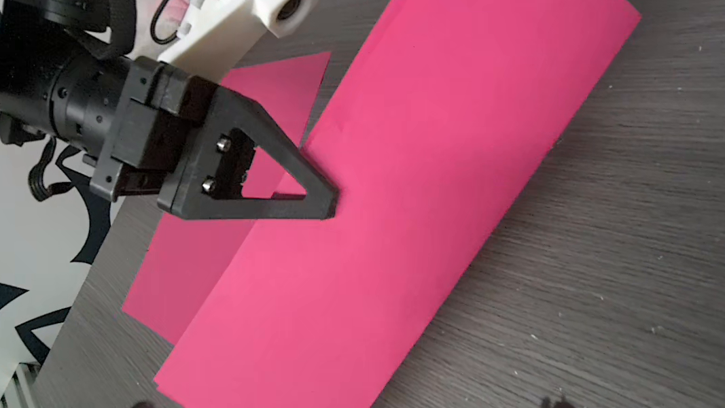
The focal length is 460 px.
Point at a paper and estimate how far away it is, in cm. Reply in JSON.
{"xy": [402, 189], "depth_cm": 23.1}
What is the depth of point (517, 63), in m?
0.22
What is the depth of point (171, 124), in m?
0.21
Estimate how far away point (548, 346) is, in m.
0.23
